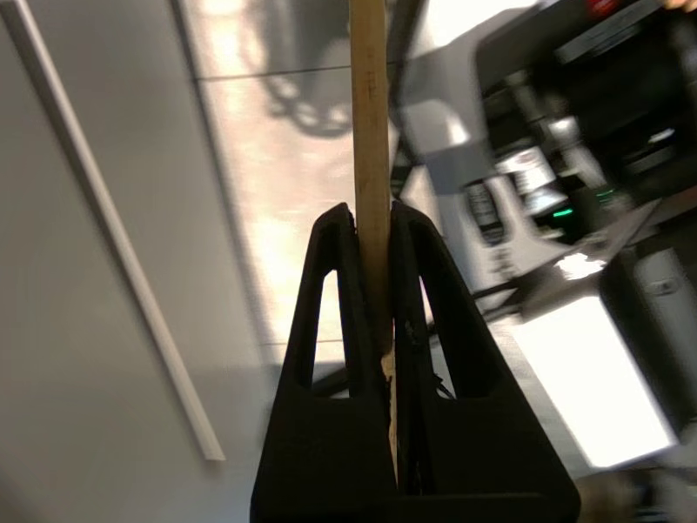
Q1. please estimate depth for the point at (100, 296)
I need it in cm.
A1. about 48.6 cm

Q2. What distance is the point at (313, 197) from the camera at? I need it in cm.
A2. about 101.3 cm

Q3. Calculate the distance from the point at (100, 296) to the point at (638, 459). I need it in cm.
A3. about 44.1 cm

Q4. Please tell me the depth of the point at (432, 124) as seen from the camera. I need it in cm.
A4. about 64.5 cm

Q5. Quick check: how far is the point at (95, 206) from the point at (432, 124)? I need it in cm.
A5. about 37.2 cm

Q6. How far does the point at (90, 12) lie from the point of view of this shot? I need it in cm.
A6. about 51.0 cm

